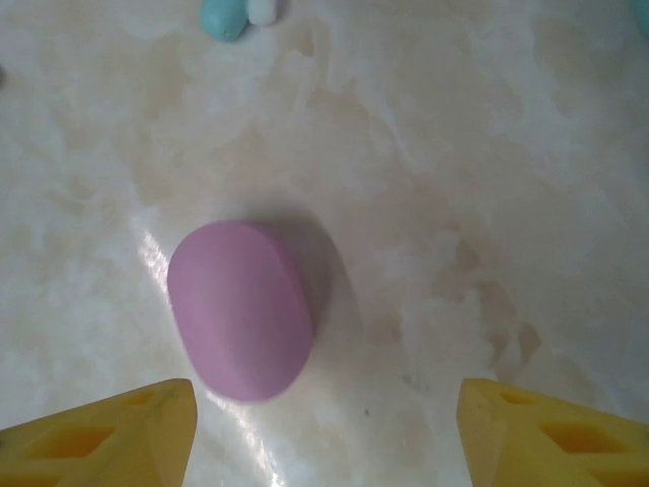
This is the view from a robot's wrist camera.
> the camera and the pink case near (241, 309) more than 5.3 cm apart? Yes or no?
Yes.
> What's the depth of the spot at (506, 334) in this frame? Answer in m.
0.140
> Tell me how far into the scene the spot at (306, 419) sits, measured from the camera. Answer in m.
0.150
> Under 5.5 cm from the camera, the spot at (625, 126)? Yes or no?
No.
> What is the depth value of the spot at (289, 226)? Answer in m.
0.147
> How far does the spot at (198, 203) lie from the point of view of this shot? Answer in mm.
150
